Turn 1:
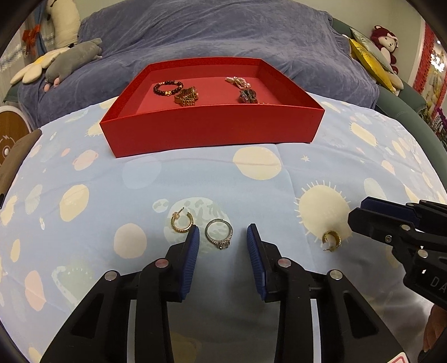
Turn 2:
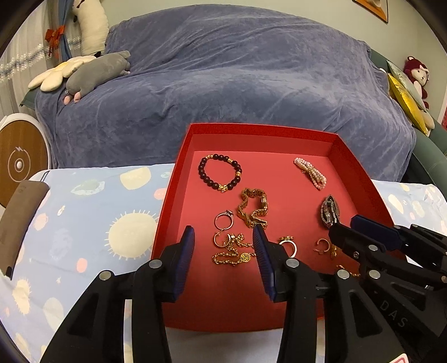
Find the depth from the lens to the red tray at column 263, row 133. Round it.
About 25 cm.
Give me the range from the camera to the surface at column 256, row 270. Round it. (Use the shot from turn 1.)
About 8 cm.
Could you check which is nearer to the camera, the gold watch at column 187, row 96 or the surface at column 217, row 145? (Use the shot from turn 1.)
The surface at column 217, row 145.
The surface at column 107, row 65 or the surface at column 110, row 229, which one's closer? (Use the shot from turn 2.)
The surface at column 110, row 229.
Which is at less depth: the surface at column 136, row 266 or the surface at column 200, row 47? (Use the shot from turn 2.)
The surface at column 136, row 266.
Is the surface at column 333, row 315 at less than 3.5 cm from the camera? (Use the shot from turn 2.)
No.
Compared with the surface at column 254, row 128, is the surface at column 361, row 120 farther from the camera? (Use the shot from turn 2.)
Yes.
